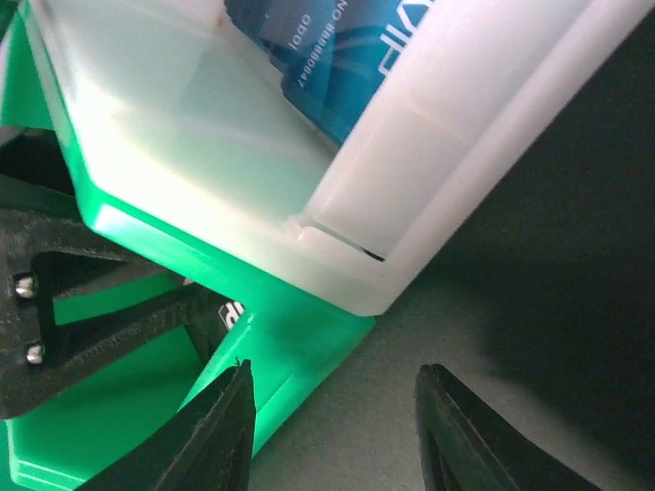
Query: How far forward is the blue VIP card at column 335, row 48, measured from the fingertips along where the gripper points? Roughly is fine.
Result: About 6 cm.
